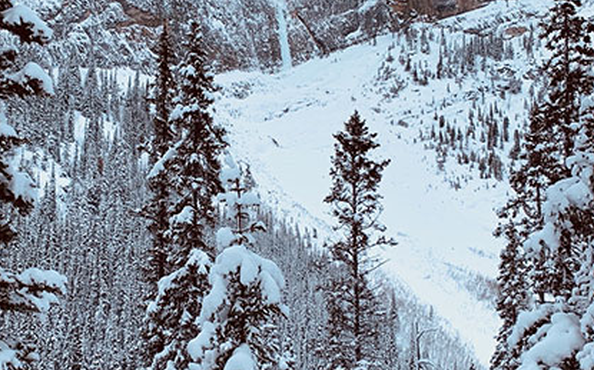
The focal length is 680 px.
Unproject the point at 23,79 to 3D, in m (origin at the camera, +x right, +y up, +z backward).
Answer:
(-4.35, 1.68, -10.35)

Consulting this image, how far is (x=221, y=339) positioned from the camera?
44.2 ft

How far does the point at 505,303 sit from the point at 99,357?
57.5 meters

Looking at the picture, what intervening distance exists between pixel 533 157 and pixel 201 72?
9.85 meters

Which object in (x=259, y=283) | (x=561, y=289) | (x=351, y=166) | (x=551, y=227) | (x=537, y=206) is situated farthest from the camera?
(x=351, y=166)

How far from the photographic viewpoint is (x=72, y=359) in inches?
2968

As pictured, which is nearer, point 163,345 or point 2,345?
point 2,345

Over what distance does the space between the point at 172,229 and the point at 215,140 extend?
2.59 m

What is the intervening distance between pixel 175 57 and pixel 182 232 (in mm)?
6057

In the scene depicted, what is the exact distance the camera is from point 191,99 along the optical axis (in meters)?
17.3

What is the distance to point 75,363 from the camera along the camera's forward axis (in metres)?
74.2

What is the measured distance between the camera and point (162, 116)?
787 inches

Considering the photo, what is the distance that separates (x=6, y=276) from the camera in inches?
384

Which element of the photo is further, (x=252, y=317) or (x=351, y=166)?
(x=351, y=166)

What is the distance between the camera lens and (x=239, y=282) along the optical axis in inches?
522

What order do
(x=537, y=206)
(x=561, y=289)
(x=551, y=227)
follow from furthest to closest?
(x=537, y=206), (x=561, y=289), (x=551, y=227)

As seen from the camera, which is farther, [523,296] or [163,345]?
[523,296]

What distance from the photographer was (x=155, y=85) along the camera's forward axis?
1987cm

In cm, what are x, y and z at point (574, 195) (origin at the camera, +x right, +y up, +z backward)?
(314, -10, -828)

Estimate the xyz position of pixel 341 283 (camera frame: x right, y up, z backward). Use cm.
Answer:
(148, -347, -2458)

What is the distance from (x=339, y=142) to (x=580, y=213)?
17.8 meters

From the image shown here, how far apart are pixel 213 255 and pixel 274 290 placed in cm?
523

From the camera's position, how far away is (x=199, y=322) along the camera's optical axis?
13.5m
